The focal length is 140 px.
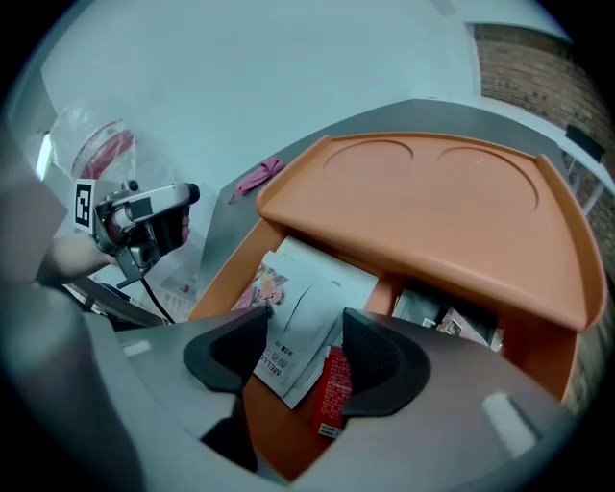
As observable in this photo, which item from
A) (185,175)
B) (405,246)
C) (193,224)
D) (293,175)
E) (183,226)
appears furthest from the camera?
(185,175)

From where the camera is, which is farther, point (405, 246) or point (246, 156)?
point (246, 156)

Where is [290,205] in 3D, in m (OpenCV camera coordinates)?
(-0.013, -0.031, 0.122)

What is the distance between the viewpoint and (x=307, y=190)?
123 mm

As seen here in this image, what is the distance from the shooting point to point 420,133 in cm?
9.9

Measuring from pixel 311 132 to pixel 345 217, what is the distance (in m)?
0.633

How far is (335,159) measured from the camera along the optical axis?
0.451ft

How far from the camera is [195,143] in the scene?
407mm

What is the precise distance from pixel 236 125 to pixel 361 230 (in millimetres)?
622

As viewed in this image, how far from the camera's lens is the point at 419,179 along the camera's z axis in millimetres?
81

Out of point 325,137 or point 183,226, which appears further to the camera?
point 183,226

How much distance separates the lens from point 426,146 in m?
0.095

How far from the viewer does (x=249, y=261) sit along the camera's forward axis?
13.9cm

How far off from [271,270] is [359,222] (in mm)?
89

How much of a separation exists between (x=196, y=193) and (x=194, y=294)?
432 mm

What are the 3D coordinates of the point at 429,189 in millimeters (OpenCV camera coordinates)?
(79, -33, 74)

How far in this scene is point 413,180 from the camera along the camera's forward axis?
83 millimetres

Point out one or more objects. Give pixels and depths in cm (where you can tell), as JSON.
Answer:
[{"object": "box", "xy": [432, 207], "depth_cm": 6.7}, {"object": "white packet", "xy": [309, 293]}]
